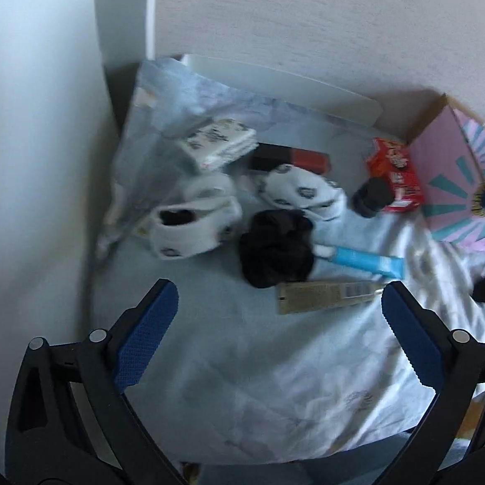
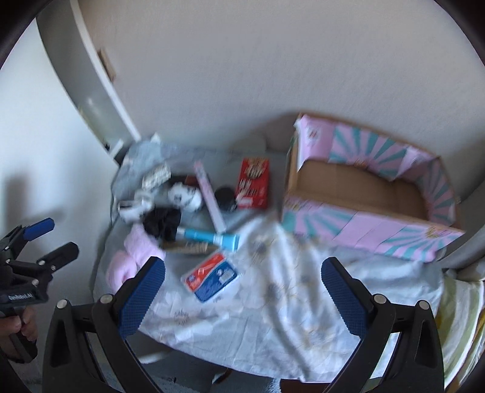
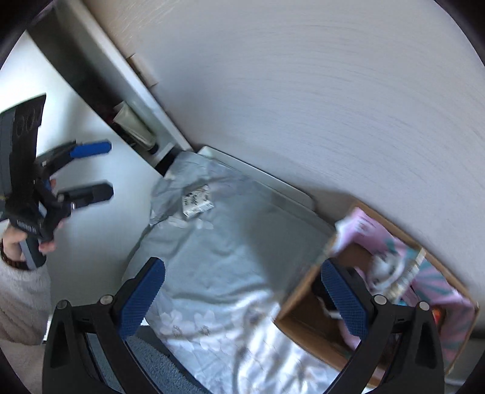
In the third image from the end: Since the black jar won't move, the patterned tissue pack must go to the right in the image to meet it.
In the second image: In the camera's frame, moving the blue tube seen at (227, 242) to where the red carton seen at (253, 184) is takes 4 centimeters to the right, 8 centimeters up and 2 centimeters forward.
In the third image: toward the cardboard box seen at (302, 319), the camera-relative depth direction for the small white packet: closer
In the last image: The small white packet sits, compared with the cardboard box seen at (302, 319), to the left in the photo.
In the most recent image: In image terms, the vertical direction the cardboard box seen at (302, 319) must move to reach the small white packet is up.
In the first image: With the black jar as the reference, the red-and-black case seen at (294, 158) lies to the left in the picture.
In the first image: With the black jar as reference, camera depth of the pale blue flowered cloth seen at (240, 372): closer.
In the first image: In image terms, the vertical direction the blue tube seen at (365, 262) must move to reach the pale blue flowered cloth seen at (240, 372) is down.
